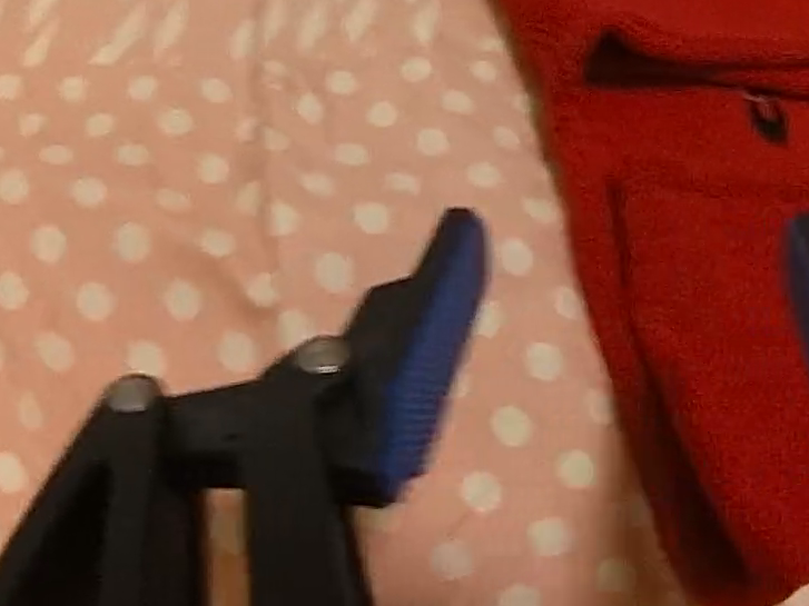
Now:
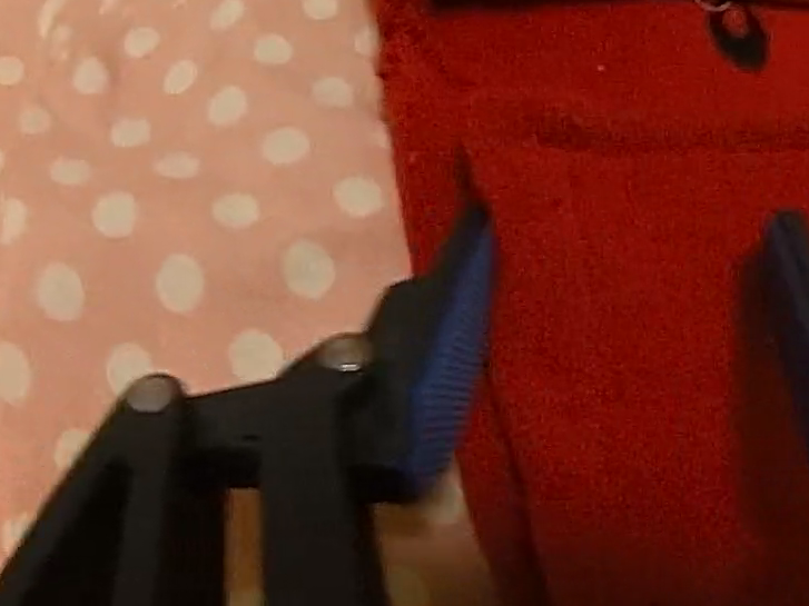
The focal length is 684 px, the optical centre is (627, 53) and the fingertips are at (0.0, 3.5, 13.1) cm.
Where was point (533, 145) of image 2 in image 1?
[653, 186]
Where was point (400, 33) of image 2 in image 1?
[568, 103]
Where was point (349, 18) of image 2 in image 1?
[506, 83]
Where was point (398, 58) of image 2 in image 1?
[568, 119]
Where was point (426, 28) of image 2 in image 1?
[584, 100]
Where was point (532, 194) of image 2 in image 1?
[657, 217]
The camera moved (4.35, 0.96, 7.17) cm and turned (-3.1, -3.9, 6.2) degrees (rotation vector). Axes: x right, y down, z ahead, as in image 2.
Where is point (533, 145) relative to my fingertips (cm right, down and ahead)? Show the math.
Match in image 1: (653, 186)
Lens distortion: small
Without the rotation = (653, 186) rotated by (3.1, 3.9, -6.2) degrees = (712, 143)
Parallax in x = 712 - 533 = 179 px
Pixels from centre = 712 - 627 = 85 px
Depth = (focal length * move right - pixels from centre * move ahead) / parallax = (684 * 4.35 - 85 * 7.17) / 179 = (2975.4 - 609.45) / 179 = 2365.95 / 179 = 13.2 cm
Right of the camera = (x - centre x) * depth / focal length = (533 - 627) * 13.2 / 684 = -1.8 cm
Down from the camera = (y - centre y) * depth / focal length = (145 - 53) * 13.2 / 684 = 1.8 cm
From the fingertips = (right, down, depth) - fingertips = (-1.8, 1.8, 13.2) - (0.0, 3.5, 13.1) = (-1.8, -1.7, 0.1) cm
Between the fingers? maybe
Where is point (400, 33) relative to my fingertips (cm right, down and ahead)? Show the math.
Match in image 1: (568, 103)
Lens distortion: small
Without the rotation = (568, 103) rotated by (3.1, 3.9, -6.2) degrees = (618, 69)
Parallax in x = 618 - 400 = 218 px
Pixels from centre = 618 - 627 = -9 px
Depth = (focal length * move right - pixels from centre * move ahead) / parallax = (684 * 4.35 - (-9) * 7.17) / 218 = (2975.4 - (-64.53)) / 218 = 3039.93 / 218 = 13.9 cm
Right of the camera: about -4.8 cm
Down from the camera: about -0.4 cm
From the fingertips = (right, down, depth) - fingertips = (-4.8, -0.4, 13.9) - (0.0, 3.5, 13.1) = (-4.8, -3.9, 0.8) cm
Between the fingers? no
